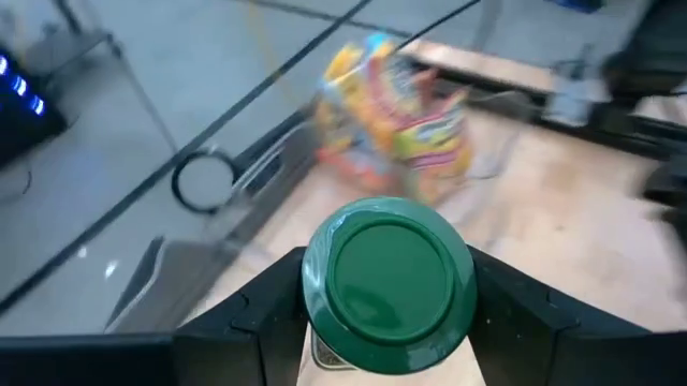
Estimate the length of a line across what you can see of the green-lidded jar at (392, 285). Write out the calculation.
True size ≈ 4.2 cm
Edges: (304, 285), (474, 285)
Size in the image = 474 - 304 = 170 px
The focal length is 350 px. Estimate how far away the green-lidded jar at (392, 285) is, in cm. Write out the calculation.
Distance from the camera = focal length * true size / size in the image = 350 * 4.2 / 170 = 8.6 cm
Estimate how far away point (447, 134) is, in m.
0.419
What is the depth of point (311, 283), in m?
0.086
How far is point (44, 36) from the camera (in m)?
2.312
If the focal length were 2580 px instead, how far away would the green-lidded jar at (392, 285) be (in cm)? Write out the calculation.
Distance from the camera = focal length * true size / size in the image = 2580 * 4.2 / 170 = 63.7 cm
